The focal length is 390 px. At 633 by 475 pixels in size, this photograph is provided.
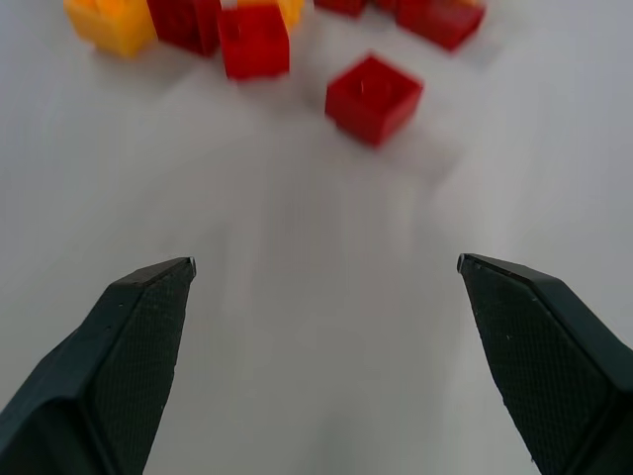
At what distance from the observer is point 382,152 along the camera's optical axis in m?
0.19

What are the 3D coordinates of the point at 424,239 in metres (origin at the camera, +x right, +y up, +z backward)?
(0.049, -0.001, -0.170)

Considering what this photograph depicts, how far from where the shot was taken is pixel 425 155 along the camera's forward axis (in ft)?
0.64

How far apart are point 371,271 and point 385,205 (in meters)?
0.04

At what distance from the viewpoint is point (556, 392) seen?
6.8 cm

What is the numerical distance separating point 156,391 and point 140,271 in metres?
0.03

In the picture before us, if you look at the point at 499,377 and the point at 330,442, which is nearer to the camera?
the point at 499,377

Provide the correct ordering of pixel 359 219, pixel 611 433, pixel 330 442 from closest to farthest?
pixel 611 433, pixel 330 442, pixel 359 219

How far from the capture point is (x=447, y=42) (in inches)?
9.12

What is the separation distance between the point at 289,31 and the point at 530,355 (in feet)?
0.75

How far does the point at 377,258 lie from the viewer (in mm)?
164

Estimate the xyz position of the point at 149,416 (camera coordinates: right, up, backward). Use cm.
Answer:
(-3.1, -3.4, -7.3)

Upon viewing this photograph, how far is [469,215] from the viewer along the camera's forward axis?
0.18 metres

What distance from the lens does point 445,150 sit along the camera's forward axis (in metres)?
0.20

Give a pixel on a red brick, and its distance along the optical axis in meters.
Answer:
[375, 95], 0.182 meters

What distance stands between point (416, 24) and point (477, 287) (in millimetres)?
200

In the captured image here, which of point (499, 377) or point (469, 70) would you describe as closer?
point (499, 377)

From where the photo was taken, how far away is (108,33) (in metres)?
0.20
